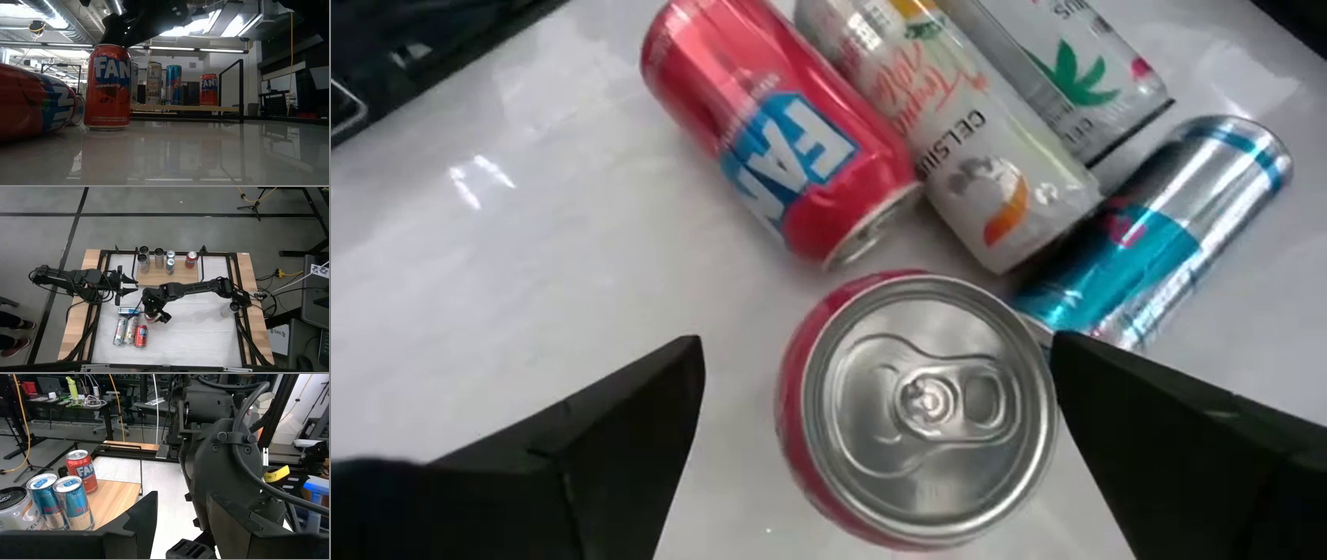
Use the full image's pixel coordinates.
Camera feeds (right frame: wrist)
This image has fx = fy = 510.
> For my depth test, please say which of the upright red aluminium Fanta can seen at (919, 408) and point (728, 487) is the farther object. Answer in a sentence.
Comparing how far the upright red aluminium Fanta can seen at (919, 408) and point (728, 487) are from the camera, the farther is point (728, 487).
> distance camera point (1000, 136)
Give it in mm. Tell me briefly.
Point (1000, 136) appears at a camera distance of 196 millimeters.
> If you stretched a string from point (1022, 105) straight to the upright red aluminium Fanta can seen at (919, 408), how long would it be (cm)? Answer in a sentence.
Point (1022, 105) and the upright red aluminium Fanta can seen at (919, 408) sit about 15.0 centimeters from each other.
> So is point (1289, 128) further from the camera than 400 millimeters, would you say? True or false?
False
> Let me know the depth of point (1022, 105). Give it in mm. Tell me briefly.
Point (1022, 105) lies at roughly 204 millimeters from the camera.
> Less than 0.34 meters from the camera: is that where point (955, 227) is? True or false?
True
